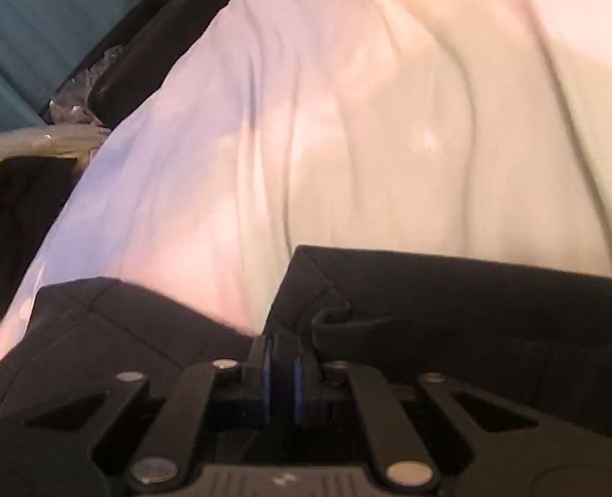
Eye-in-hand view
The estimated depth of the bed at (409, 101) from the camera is 191 millimeters.
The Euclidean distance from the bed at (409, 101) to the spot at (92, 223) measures 240 millimeters.
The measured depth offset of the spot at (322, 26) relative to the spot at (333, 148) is 67 millimeters.
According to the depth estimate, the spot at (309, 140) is 210 millimeters from the camera.
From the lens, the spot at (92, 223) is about 298 millimeters away.
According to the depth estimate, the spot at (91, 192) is 325 millimeters from the camera.
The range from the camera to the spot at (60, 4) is 1044 millimeters.
